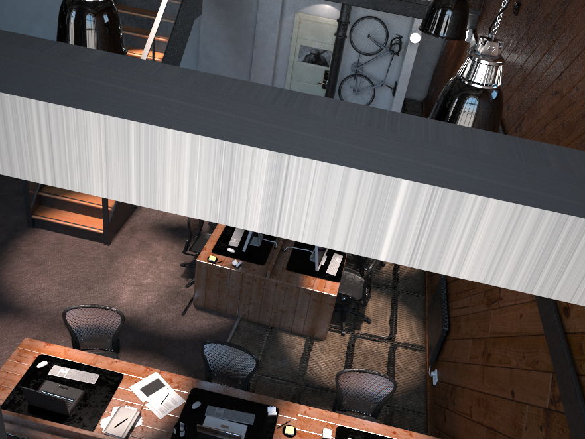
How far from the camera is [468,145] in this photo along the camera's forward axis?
397mm

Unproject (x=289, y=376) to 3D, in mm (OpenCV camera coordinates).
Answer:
(-34, 1813, 6749)

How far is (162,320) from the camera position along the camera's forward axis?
23.6 ft

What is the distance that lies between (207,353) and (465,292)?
2809mm

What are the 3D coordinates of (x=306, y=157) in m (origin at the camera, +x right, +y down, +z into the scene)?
(0.01, -0.04, 0.35)

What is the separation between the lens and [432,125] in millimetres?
415

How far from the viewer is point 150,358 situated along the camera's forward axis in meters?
6.66

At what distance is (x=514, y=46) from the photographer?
21.8ft

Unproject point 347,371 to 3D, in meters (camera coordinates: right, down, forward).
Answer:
(0.52, 1.43, 5.54)

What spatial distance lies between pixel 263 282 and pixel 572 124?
3914mm

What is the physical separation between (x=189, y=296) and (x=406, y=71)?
6054mm

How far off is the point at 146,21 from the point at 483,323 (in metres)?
6.81

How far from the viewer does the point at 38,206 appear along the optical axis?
8.38 m

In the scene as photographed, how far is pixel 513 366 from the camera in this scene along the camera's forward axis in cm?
437

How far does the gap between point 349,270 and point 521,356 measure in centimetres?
357

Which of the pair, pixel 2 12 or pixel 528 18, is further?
pixel 2 12

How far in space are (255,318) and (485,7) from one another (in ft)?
19.4

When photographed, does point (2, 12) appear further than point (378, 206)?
Yes

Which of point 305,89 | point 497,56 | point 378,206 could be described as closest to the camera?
point 378,206

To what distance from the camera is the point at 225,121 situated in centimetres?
37

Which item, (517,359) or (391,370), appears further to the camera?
(391,370)

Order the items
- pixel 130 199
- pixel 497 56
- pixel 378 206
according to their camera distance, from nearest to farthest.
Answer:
pixel 378 206
pixel 130 199
pixel 497 56

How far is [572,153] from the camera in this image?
0.41m
